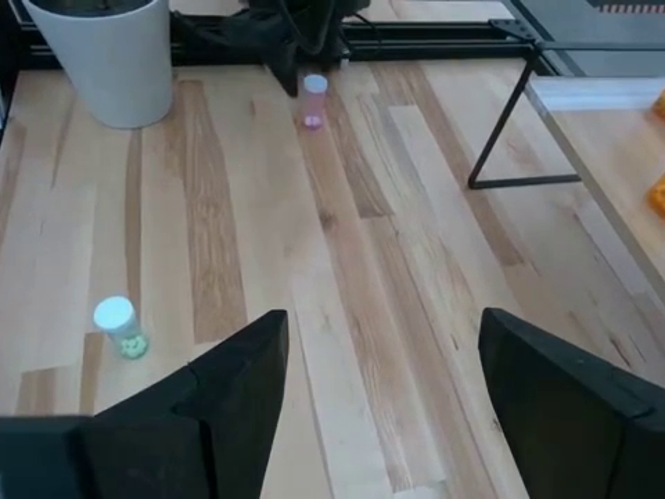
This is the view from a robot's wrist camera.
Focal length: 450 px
**Question:** For this photo, is the green bottle at column 118, row 326 or the white pot at column 104, row 57 closer to the camera? Answer in JSON.
**Answer:** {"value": "green bottle"}

**Question:** i need the depth for the pink medicine bottle at column 313, row 100
(in centimeters) A rough figure will do. Answer in JSON.
**Answer:** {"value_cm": 53}

**Question:** How far off is point column 435, row 408 from whoever took this picture, in centimeters? A rough figure will do. Answer in JSON.
**Answer:** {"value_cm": 37}

**Question:** The shelf legs at column 499, row 129 is how far from the camera, in centimeters? A rough figure will do. Answer in JSON.
**Answer:** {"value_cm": 46}

**Question:** Please compute the straight-line distance between the pink medicine bottle at column 313, row 100 and the white pot at column 104, row 57. (in centimeters) A rough figure will do. Answer in JSON.
**Answer:** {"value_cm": 22}

